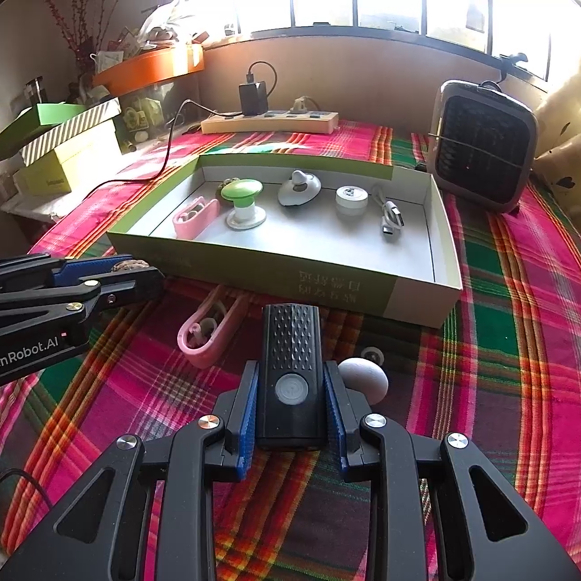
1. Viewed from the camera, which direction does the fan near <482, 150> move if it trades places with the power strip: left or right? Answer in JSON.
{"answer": "left"}
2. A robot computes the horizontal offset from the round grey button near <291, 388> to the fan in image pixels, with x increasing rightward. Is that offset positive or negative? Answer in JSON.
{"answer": "positive"}
